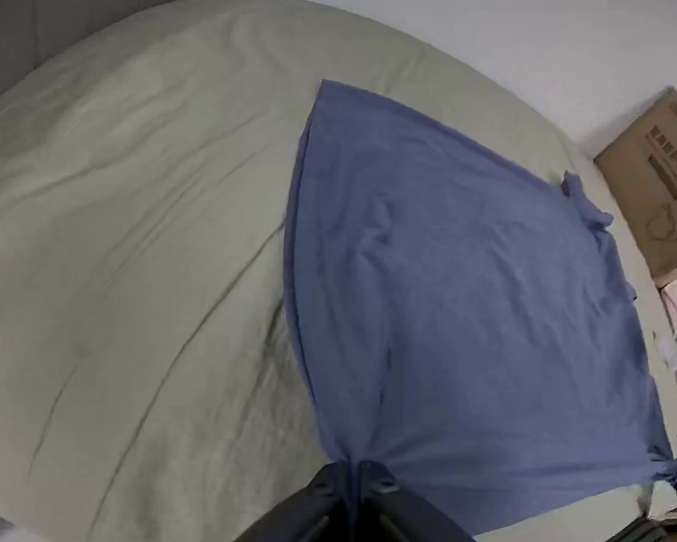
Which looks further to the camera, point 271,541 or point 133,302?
point 133,302

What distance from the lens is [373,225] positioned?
280 mm

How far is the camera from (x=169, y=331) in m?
0.182

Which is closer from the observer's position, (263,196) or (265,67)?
(263,196)

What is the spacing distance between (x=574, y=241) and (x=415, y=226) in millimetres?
329

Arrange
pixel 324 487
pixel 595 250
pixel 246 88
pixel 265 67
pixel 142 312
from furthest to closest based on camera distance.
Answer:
1. pixel 595 250
2. pixel 265 67
3. pixel 246 88
4. pixel 142 312
5. pixel 324 487

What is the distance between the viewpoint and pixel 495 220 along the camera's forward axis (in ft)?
1.174

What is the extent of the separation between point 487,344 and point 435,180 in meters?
0.198

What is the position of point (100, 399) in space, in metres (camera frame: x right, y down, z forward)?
(-0.141, 0.067, 0.145)

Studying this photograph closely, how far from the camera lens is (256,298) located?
0.697 feet

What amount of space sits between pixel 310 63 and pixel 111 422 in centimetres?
52.1

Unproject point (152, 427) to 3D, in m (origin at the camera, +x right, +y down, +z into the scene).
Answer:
(-0.108, 0.083, 0.148)

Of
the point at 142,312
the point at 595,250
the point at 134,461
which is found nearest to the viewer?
the point at 134,461

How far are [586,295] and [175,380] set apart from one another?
49.1cm

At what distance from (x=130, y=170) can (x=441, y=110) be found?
47.8 cm

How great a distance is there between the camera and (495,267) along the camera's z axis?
31.0 centimetres

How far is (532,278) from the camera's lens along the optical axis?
0.326m

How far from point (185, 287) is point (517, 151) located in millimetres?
621

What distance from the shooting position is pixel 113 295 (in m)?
0.181

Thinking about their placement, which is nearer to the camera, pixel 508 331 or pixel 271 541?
pixel 271 541

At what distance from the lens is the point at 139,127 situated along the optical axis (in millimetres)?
270

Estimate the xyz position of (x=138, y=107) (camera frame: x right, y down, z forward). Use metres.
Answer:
(-0.215, -0.190, 0.287)

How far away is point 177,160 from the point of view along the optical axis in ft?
0.848
